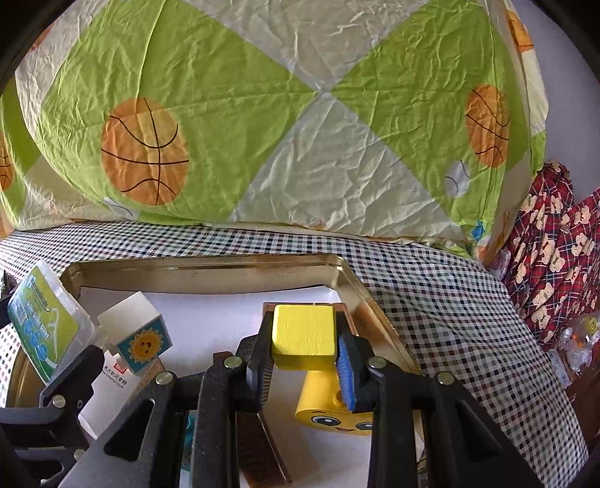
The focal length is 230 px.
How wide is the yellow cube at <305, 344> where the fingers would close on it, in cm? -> Approximately 2.8 centimeters
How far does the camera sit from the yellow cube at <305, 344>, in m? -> Approximately 0.095 meters
